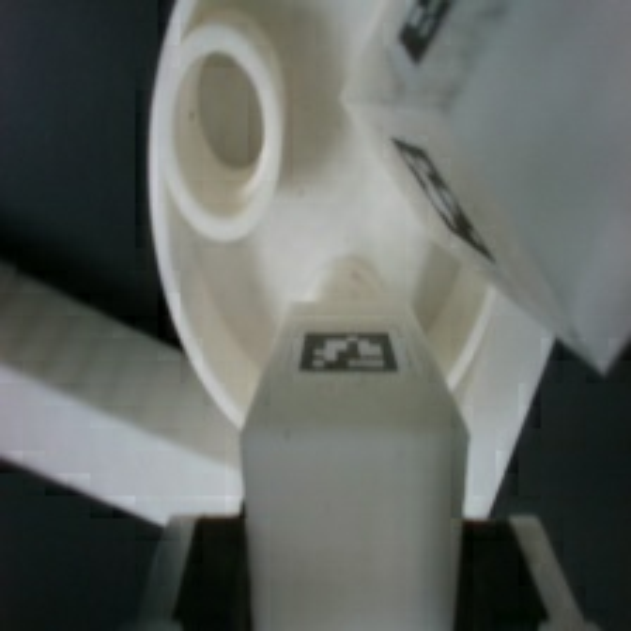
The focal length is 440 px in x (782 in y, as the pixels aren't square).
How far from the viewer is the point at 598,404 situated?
178mm

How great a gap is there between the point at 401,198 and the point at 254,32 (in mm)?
54

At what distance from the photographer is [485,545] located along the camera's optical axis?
7.9 centimetres

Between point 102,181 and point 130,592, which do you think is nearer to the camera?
point 102,181

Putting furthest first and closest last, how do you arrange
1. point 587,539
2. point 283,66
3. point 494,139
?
point 587,539
point 283,66
point 494,139

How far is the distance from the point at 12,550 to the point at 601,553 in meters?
0.263

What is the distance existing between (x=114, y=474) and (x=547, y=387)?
16.1cm

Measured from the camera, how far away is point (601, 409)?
7.03 inches

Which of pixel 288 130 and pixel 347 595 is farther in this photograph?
pixel 288 130

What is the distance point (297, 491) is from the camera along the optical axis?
0.073m

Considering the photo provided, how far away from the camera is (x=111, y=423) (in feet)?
0.470

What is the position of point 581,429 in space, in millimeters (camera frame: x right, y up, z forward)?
(106, -27, 181)

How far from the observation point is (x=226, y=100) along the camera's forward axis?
0.439ft

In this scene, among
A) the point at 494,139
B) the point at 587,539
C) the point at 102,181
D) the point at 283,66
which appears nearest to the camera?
the point at 494,139

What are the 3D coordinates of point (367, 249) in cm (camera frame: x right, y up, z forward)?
(1.6, 1.1, 14.8)

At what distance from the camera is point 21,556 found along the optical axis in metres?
0.199

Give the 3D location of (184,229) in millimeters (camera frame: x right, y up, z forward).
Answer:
(-40, 14, 133)

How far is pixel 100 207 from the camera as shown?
156mm

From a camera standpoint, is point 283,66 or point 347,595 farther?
point 283,66

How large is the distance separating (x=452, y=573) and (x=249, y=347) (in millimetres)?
89

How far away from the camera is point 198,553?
75 mm

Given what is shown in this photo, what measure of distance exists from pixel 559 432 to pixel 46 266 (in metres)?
0.200

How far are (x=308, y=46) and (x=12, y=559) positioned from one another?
0.605 feet
